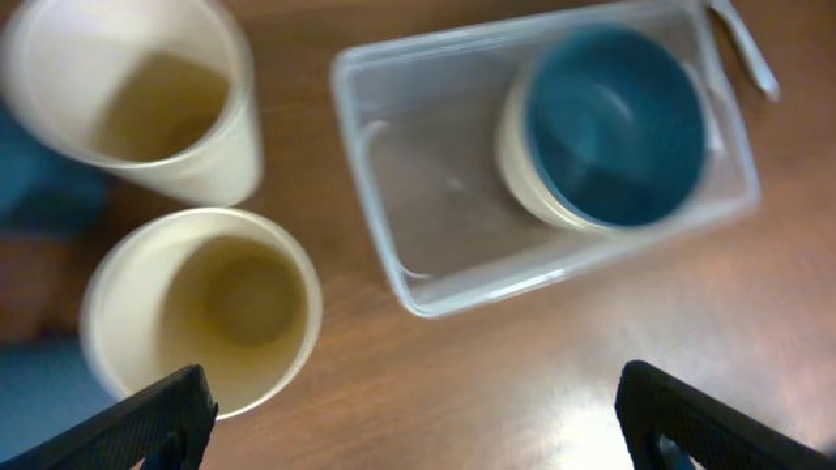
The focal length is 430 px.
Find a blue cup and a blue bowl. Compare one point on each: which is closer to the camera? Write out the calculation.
Blue cup: at (54, 189), depth ≈ 26.3 cm
Blue bowl: at (614, 115), depth ≈ 40.1 cm
Compare the depths: 26.3 < 40.1
Closer to the camera: blue cup
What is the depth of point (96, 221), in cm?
32.1
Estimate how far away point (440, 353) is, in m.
0.372
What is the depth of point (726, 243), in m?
0.458
